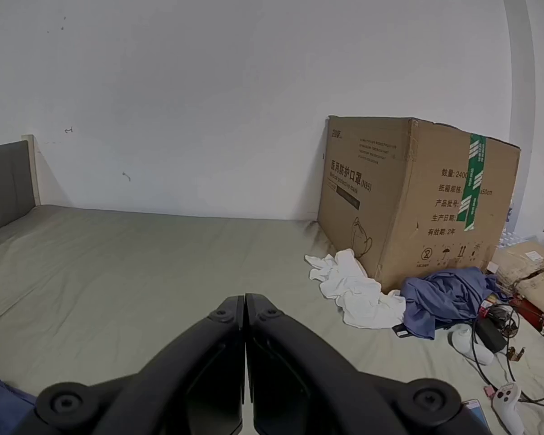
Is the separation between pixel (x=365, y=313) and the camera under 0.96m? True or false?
true

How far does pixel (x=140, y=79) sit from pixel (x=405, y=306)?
1271mm

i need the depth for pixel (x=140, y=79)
906mm

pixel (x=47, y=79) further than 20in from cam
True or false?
true

